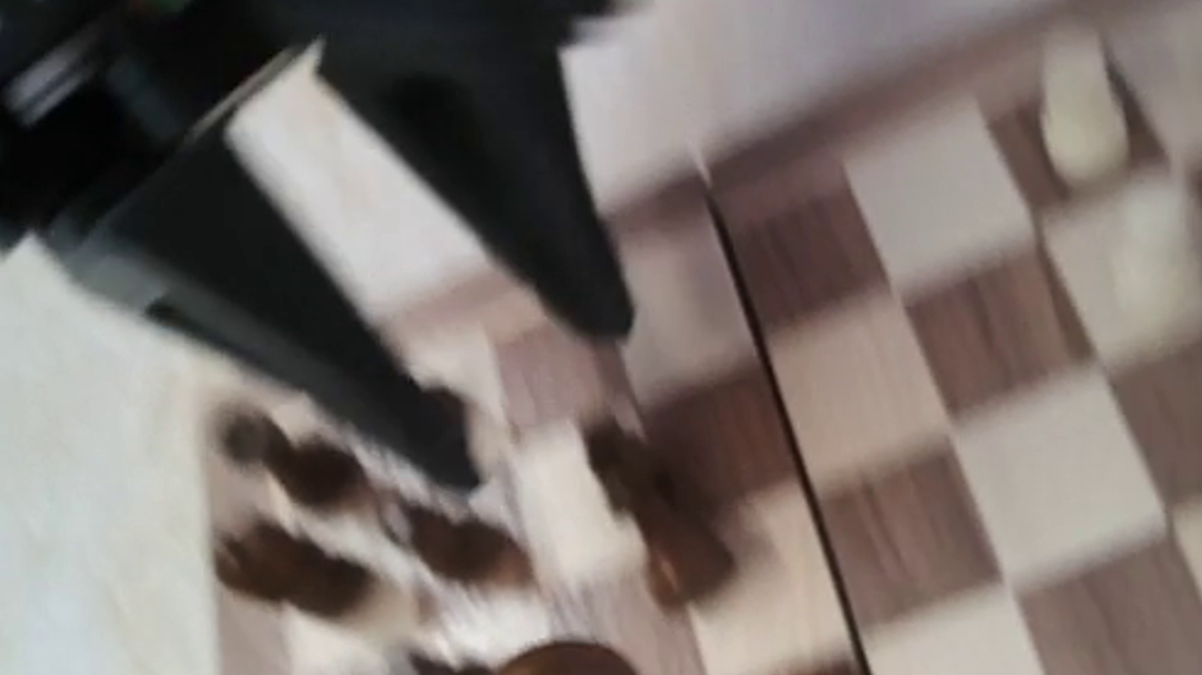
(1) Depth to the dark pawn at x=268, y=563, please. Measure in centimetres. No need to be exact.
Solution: 24 centimetres, roughly.
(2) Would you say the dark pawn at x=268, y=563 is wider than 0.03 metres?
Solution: no
